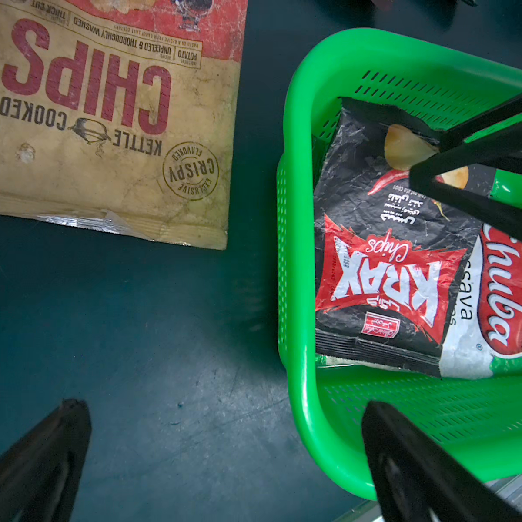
**After turning this image 90 degrees to the left, is the tan CHIPS bag at (78, 102) in the bottom or top half?
A) top B) bottom**
B

**If I poke the green basket at (510, 425) on its right side, will it slide toward the centre of the photo?
A) yes B) no**
A

